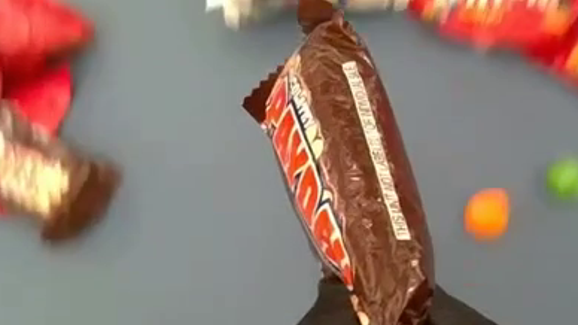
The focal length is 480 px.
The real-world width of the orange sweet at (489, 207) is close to 15 millimetres.
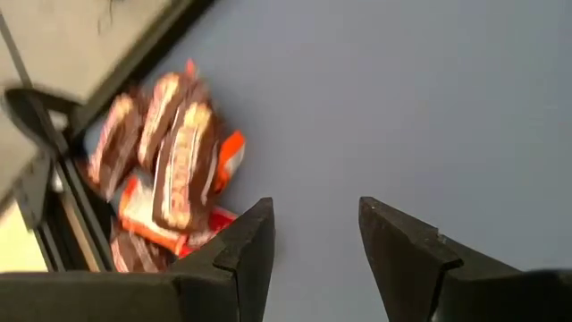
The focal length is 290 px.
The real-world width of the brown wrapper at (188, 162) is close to 38 millimetres.
